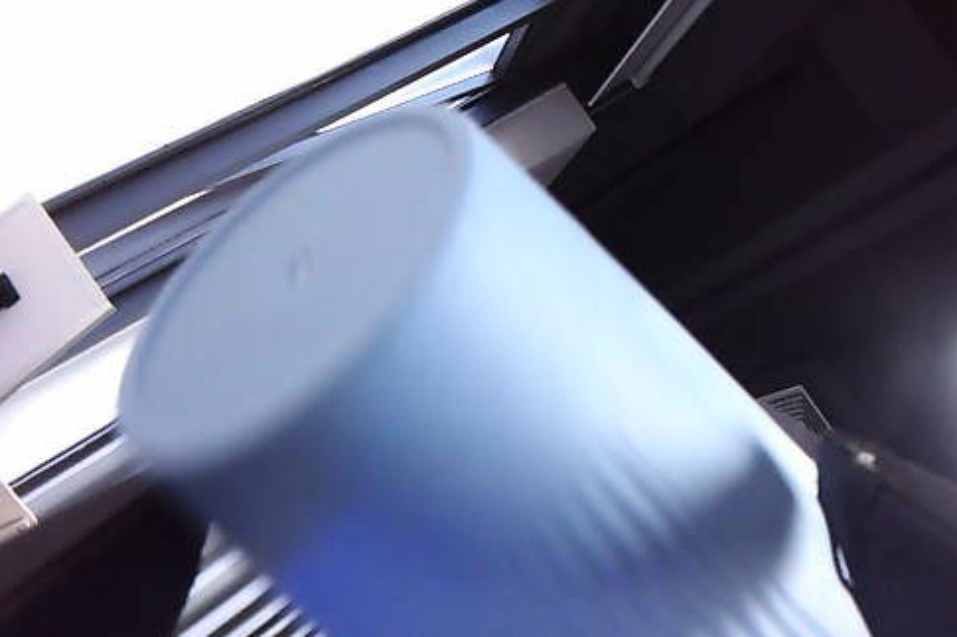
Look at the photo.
tool tip to the raised blue cup at (462,442): 0.031 m.
